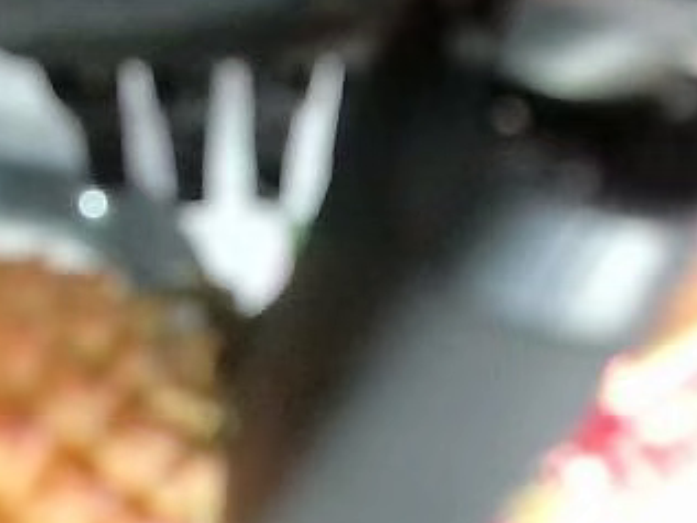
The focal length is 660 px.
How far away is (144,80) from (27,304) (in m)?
0.07

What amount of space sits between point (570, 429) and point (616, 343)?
21 mm

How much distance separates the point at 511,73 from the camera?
0.304 ft

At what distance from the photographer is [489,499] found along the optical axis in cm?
12.2

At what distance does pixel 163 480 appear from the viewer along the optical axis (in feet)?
0.41

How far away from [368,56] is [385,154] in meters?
0.02

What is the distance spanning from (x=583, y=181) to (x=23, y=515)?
0.326ft

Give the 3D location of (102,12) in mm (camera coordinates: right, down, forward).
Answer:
(-40, -40, 103)

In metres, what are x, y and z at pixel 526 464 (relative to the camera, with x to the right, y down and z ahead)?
(0.029, 0.034, 0.116)

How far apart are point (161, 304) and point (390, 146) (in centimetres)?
7.1

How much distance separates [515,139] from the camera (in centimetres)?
9.1

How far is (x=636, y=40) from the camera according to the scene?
9.2 cm

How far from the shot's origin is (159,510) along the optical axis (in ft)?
0.40

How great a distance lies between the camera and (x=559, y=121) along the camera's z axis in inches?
3.66

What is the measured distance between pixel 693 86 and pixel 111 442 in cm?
10.7

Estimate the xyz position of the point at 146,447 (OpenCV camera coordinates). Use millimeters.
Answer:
(-38, 35, 122)

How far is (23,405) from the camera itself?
4.25 inches

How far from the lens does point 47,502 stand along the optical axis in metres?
0.11
